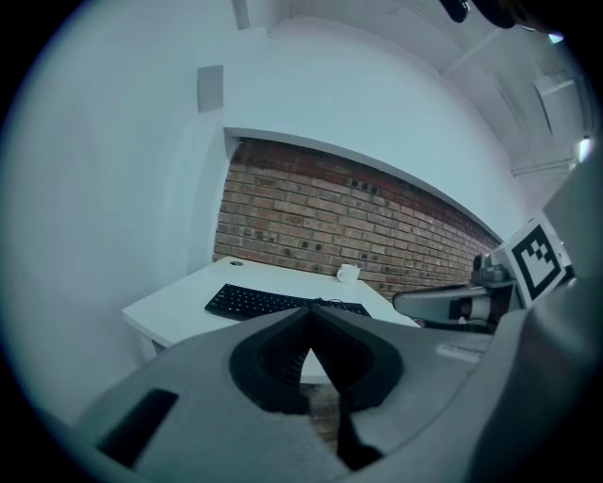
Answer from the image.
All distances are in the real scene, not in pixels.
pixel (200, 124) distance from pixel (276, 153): 41 centimeters
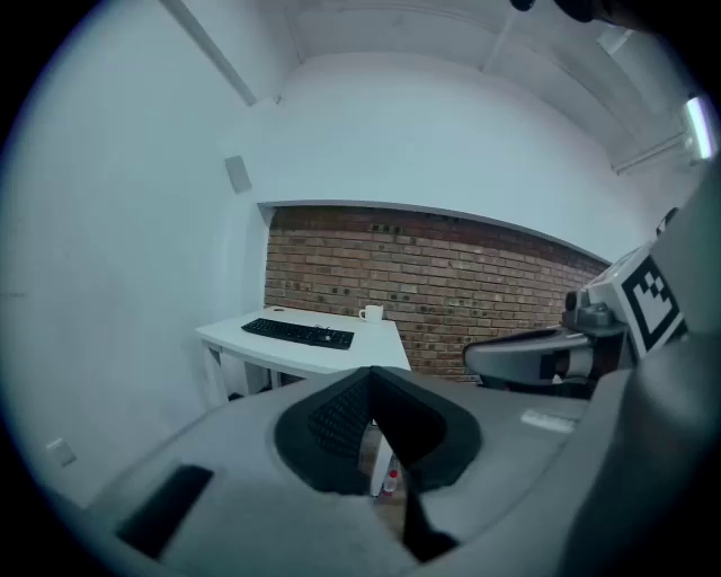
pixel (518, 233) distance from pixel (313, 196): 136 centimeters
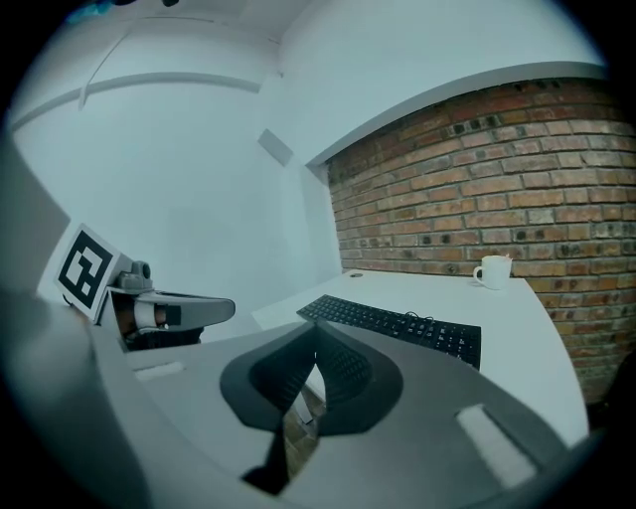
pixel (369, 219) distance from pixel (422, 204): 27 centimeters
